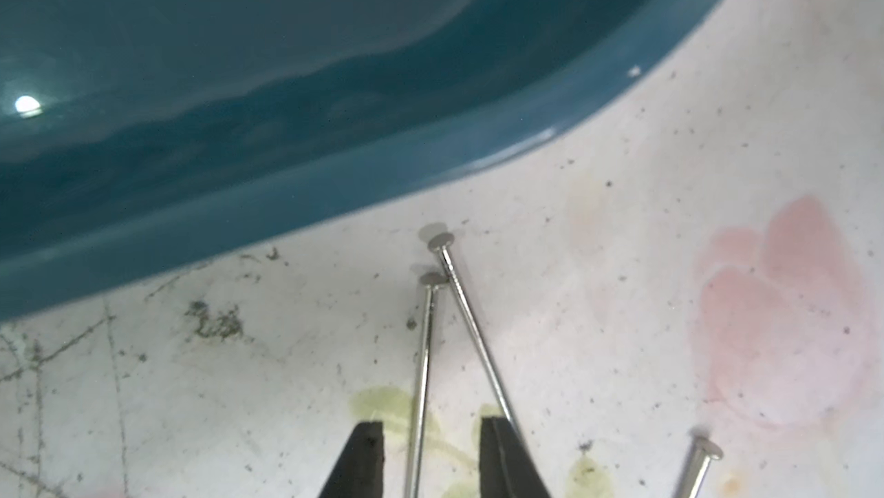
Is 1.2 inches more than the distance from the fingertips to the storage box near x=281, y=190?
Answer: nope
